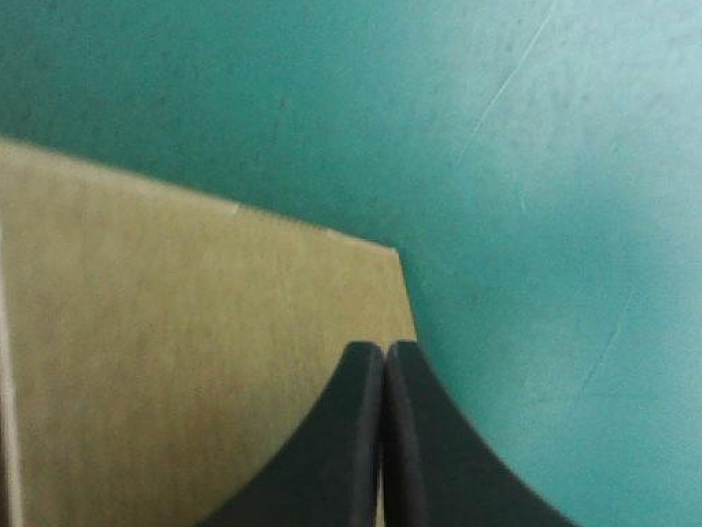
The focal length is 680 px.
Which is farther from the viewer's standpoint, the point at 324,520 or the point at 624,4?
the point at 624,4

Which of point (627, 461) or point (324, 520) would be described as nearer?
point (324, 520)

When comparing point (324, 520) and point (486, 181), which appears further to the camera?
point (486, 181)

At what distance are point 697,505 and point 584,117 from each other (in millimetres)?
134

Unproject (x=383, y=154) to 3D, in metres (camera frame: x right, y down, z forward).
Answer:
(0.012, -0.041, 0.251)

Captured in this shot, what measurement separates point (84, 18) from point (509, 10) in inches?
7.09

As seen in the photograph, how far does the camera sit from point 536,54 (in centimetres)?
22.7

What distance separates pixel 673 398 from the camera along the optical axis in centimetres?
22.8

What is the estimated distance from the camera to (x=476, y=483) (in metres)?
0.078

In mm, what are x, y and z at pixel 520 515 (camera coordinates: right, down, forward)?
(17, 26, 71)

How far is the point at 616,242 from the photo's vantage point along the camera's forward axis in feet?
0.744

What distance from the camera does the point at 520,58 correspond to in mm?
229

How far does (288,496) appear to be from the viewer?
0.246ft

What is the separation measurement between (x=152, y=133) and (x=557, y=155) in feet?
0.541

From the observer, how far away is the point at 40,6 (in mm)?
296

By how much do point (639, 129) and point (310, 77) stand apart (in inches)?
4.74

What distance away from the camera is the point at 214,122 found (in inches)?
10.80

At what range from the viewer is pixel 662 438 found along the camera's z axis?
0.757 feet

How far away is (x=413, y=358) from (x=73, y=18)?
25.2 cm

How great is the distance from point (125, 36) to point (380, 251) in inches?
5.73

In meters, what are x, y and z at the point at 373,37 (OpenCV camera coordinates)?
(0.008, -0.084, 0.246)
